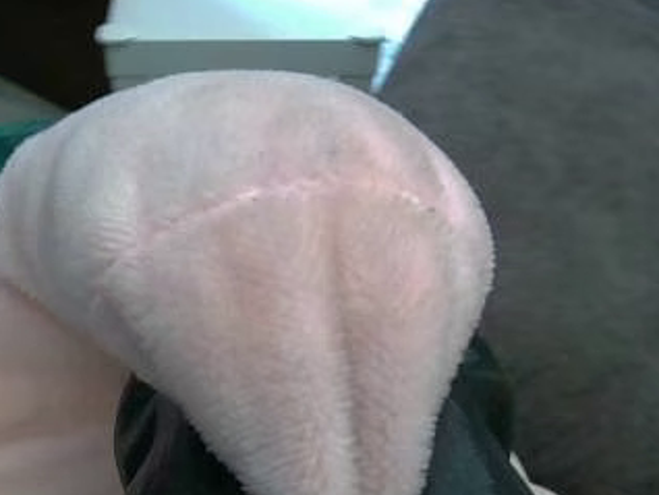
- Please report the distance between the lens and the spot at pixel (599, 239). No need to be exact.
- 40 cm.
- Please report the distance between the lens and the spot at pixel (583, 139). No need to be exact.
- 46 cm.
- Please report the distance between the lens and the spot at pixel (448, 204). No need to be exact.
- 7 cm.
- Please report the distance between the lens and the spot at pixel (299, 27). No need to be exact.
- 100 cm.
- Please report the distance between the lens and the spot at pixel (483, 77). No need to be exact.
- 50 cm.
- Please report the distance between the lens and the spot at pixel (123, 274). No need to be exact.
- 6 cm.
